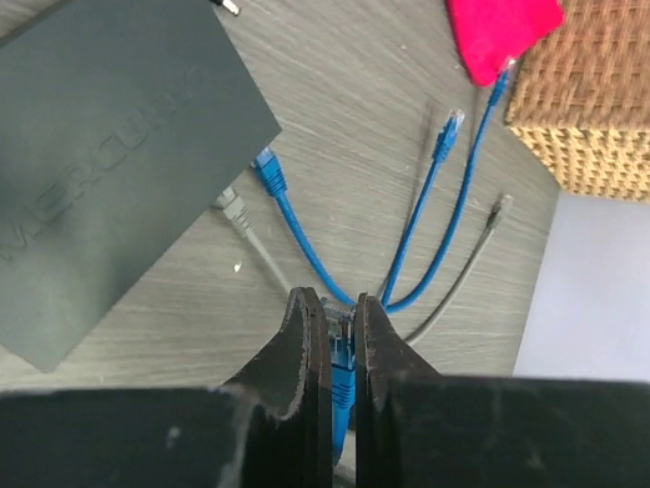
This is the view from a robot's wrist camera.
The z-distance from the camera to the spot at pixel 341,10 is 0.309 m.
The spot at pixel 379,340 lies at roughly 0.102 m from the camera.
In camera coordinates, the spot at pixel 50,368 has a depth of 0.201 m.
